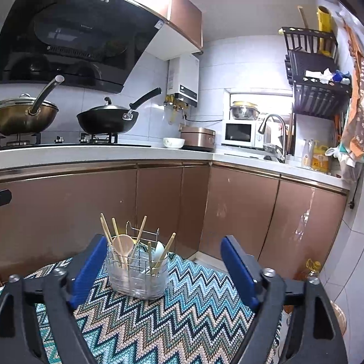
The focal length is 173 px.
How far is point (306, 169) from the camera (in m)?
0.68
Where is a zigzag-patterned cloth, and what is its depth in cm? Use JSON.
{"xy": [174, 321], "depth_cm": 29.5}
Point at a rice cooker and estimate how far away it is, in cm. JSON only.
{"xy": [197, 137], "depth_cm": 140.3}
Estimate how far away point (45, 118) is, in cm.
50.2
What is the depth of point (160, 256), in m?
0.34
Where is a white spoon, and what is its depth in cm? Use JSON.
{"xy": [160, 250], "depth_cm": 36.7}
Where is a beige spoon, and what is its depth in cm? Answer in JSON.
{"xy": [122, 246], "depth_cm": 37.9}
